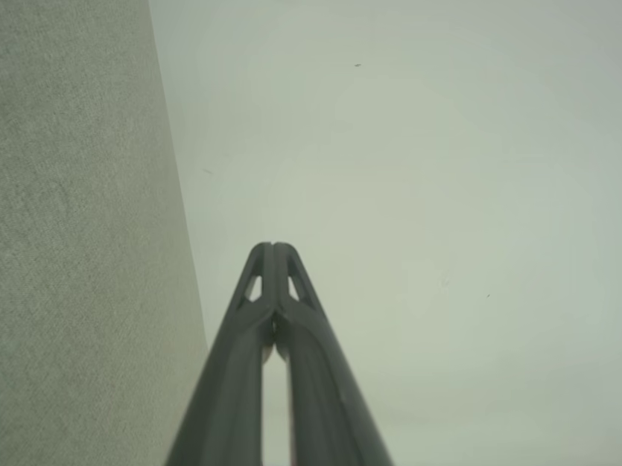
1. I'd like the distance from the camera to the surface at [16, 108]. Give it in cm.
15.1 centimeters
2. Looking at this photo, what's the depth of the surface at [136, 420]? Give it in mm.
289 millimeters
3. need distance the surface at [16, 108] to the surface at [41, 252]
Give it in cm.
7.2 centimeters
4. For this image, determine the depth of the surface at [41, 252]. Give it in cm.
16.8 centimeters
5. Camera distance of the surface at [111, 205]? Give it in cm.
24.3 centimeters
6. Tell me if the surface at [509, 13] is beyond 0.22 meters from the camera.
yes
